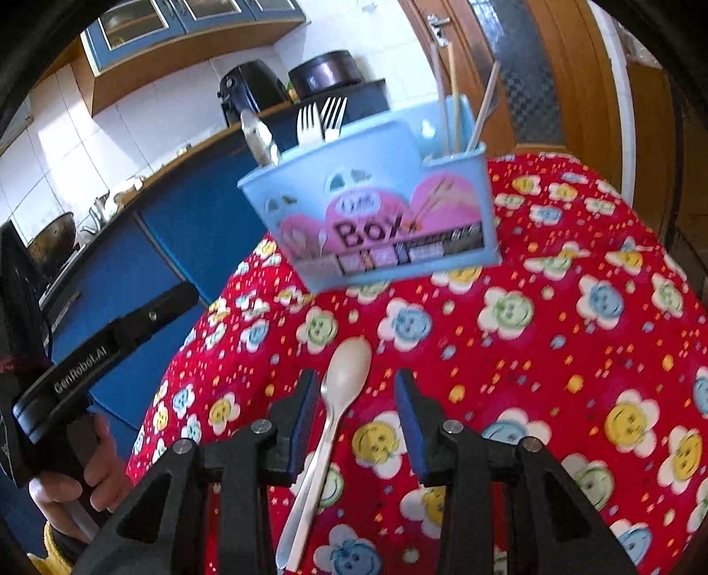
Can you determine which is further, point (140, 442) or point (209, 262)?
point (209, 262)

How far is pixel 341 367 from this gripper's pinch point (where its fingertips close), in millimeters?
54

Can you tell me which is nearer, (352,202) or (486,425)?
(486,425)

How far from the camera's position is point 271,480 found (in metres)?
0.061

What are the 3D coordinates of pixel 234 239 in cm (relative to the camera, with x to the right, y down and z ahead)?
(-31.3, -17.6, 64.1)

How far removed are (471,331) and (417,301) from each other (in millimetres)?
49

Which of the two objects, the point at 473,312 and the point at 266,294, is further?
the point at 266,294

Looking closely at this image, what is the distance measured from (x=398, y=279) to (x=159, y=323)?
18.2cm

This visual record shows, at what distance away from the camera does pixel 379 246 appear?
20.6 cm

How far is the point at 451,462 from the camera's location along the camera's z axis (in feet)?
0.214

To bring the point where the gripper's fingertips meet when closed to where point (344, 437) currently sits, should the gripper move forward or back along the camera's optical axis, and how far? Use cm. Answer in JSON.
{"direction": "forward", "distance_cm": 2.4}

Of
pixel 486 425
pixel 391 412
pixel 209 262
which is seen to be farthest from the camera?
pixel 209 262

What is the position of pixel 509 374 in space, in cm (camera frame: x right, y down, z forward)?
(9.0, 3.9, 13.6)

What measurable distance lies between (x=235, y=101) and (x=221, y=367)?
1.021 meters

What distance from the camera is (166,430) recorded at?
0.708 ft

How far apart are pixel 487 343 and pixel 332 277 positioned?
0.145m

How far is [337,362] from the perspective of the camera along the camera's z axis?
0.186m

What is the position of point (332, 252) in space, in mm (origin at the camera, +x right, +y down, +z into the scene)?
(-19, -45, 221)

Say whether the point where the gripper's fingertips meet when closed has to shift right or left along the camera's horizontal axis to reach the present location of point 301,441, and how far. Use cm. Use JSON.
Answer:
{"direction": "left", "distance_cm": 1.8}

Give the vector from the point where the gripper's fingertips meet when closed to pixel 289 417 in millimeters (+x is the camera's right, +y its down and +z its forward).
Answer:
(-22, -1, -48)

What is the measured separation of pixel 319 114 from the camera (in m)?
0.197

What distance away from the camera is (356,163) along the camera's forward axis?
160 mm

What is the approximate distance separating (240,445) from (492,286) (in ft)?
0.593

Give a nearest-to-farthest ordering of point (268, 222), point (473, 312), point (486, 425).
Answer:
1. point (486, 425)
2. point (473, 312)
3. point (268, 222)

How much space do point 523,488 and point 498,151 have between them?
4.665ft

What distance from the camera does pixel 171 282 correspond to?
20.76 inches

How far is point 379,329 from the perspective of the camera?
0.199 meters
